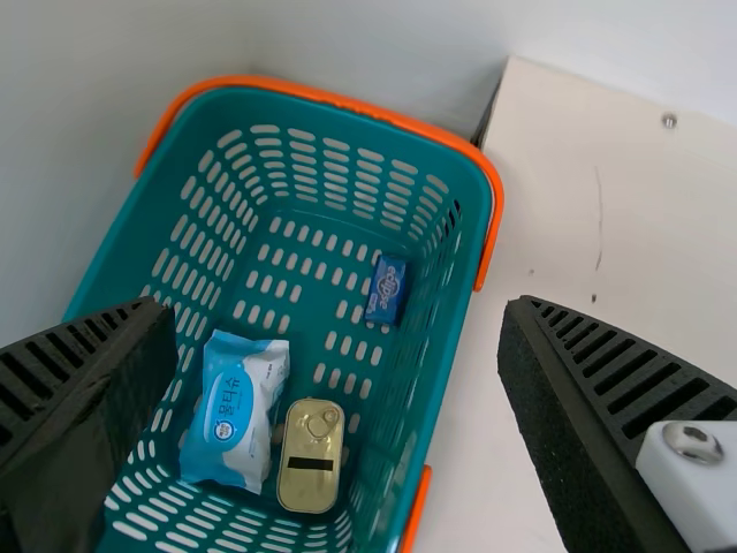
Determine the physical width of the gold tin at 310,454. Give it in millimeters. Number only. -> 57
Is it the gold tin at 310,454 or the basket at 128,230 that's closer to the camera? -> basket
Determine the length of the gold tin at 310,454. Give it in millimeters. Number only. -> 101
open gripper how much for the small blue box at 387,290? Give it in millimeters. Number only. -> 36
How far does the blue-white wipes pack at 234,408 sit from the small blue box at 387,290? Give it in millimeters. Number only. -> 198
Find the real distance, not the image one, between the gold tin at 310,454 and the basket at 128,230. Give it in millimeters. Number only. -> 257
